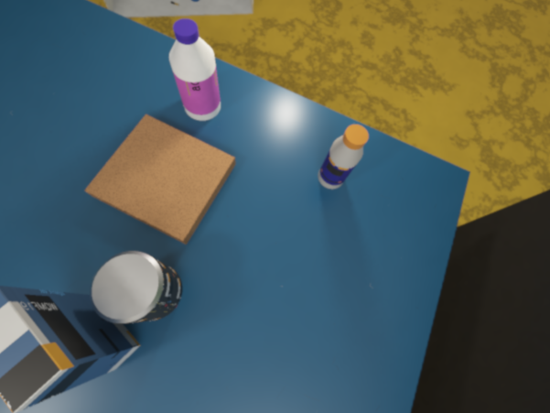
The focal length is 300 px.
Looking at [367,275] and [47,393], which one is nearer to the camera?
[47,393]

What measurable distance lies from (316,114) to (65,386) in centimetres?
49.5

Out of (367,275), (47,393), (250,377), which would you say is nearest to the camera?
(47,393)

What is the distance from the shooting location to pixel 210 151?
47.4 cm

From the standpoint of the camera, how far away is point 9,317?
0.24 m

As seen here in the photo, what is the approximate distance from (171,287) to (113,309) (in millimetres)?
66

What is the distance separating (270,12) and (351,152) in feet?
5.29

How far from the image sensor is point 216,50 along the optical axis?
1536 mm

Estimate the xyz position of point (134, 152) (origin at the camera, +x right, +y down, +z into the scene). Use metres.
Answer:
(-0.213, -0.082, 0.462)

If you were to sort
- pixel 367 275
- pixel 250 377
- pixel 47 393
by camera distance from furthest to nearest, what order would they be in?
pixel 367 275
pixel 250 377
pixel 47 393

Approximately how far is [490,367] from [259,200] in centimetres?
43.8

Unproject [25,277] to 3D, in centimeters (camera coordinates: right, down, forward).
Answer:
(-33.7, 9.5, 41.8)

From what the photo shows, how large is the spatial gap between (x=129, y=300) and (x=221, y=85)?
393mm

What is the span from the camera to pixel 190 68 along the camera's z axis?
412 millimetres

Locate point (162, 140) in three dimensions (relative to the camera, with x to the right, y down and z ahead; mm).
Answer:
(-175, -103, 473)

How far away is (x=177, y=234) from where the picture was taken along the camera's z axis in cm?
42.8

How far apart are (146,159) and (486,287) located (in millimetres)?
622

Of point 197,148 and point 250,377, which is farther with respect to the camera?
point 197,148

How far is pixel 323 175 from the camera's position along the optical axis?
47.6 centimetres

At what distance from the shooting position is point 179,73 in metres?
0.42

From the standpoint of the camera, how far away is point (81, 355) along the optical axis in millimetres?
271

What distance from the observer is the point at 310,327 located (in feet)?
1.40
